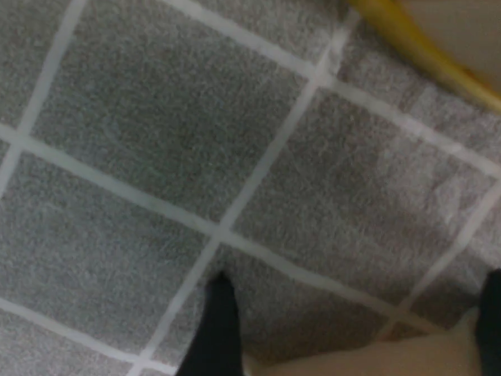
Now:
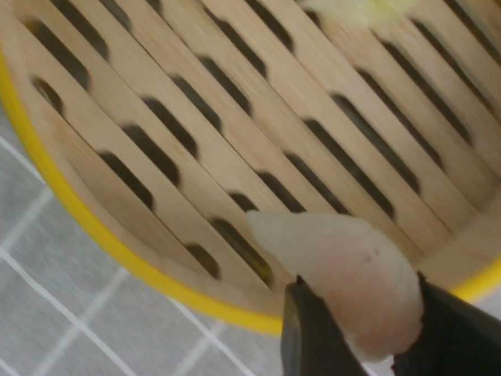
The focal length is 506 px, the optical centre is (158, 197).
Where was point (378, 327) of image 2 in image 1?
moved
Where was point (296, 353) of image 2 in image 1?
on the gripper
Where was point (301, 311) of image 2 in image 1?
on the gripper
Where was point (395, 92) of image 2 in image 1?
out of view
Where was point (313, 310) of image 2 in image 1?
on the gripper
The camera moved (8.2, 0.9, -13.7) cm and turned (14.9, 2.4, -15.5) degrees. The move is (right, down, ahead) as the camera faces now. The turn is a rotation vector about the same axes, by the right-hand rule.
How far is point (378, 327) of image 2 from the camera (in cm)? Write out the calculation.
In image 1: it moved, so can't triangulate
Depth by eye ~ 10.5 cm
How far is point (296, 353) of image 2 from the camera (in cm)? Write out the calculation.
In image 1: it moves with the camera, so can't triangulate
Depth by eye ~ 8.9 cm
